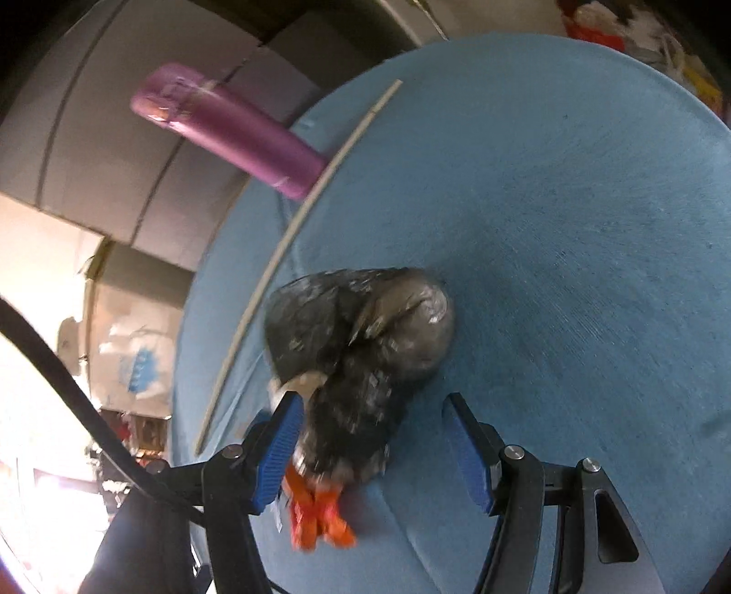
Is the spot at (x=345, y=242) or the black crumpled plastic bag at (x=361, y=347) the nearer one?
The black crumpled plastic bag at (x=361, y=347).
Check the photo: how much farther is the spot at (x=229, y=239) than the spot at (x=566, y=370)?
Roughly 30.7cm.
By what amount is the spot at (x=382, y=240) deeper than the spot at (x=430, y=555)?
Roughly 8.4cm.
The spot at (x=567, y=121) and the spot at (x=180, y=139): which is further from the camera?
The spot at (x=180, y=139).
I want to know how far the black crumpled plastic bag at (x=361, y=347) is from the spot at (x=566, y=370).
Roughly 9.7cm.
